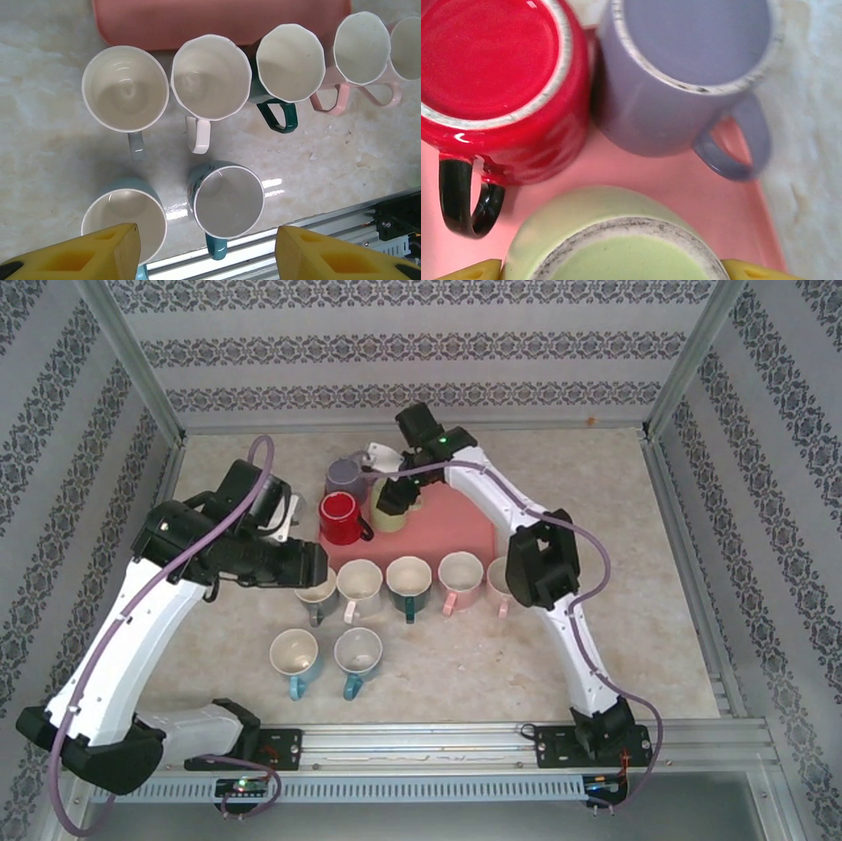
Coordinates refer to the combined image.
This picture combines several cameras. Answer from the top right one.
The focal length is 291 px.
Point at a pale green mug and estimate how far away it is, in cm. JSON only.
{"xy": [591, 216], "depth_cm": 7.1}
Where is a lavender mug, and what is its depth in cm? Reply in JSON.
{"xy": [687, 54], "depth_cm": 11.6}
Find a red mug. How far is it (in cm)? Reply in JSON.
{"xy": [481, 61], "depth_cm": 10.8}
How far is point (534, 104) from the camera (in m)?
0.106
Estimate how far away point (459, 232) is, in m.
0.136
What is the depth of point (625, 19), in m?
0.116
